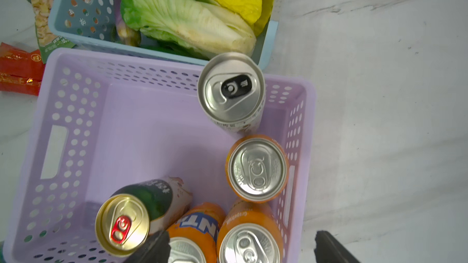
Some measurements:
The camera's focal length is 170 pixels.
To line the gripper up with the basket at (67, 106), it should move twenty-five centimetres left and two centimetres up.
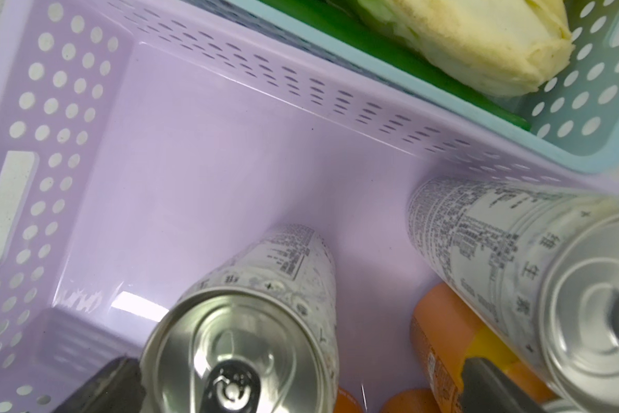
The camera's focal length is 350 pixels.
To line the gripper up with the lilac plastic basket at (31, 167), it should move sixteen centimetres left and zero centimetres up.
